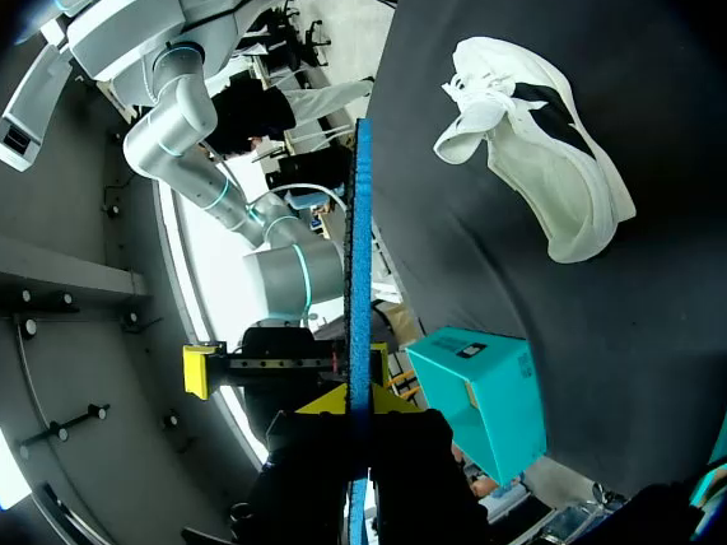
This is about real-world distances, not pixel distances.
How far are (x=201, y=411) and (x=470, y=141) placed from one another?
11.480 ft

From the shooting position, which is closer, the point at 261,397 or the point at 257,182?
the point at 261,397

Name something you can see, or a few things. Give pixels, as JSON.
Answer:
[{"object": "insole", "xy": [358, 264]}]

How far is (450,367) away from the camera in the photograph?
484mm

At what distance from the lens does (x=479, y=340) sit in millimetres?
537

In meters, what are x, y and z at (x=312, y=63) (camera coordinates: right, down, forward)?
(-0.628, -2.651, 2.591)

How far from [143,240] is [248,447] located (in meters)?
2.905

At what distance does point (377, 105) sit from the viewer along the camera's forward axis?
0.588m

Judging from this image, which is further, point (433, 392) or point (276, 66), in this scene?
point (276, 66)

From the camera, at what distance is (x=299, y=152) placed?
3.070 m

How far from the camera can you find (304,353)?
0.210 metres

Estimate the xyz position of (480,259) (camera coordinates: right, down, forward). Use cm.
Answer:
(22.6, -2.7, 48.6)

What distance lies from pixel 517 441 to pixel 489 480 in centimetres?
172.4

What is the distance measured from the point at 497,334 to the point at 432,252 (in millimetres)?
266

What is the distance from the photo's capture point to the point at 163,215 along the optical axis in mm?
2644

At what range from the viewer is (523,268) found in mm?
378

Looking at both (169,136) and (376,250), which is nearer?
(169,136)

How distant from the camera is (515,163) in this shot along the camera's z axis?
0.218 metres
